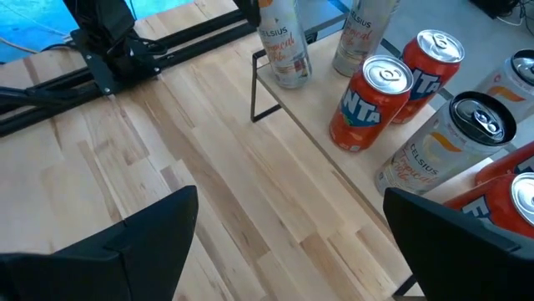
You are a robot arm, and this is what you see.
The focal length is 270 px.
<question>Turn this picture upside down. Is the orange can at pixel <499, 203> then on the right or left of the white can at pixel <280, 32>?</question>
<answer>left</answer>
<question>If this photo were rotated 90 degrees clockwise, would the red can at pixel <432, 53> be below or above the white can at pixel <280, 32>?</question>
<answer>below</answer>
